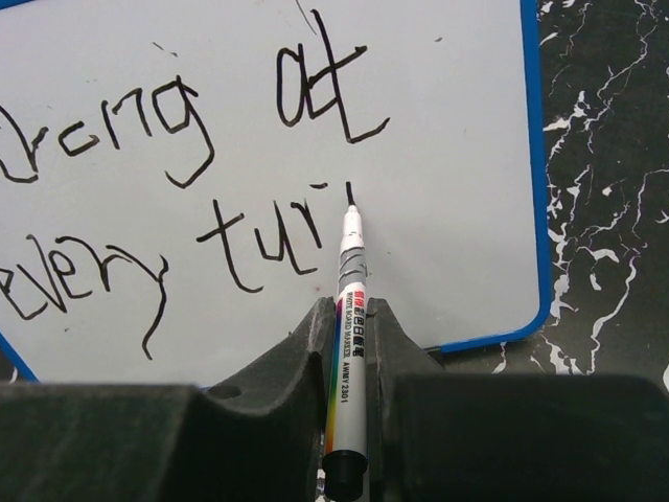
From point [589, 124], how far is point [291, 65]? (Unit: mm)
Looks like 242 mm.
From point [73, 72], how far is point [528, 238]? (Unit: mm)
Looks like 210 mm.
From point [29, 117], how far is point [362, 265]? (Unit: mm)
Looks like 156 mm.
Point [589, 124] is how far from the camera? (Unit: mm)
The depth is 314 mm.
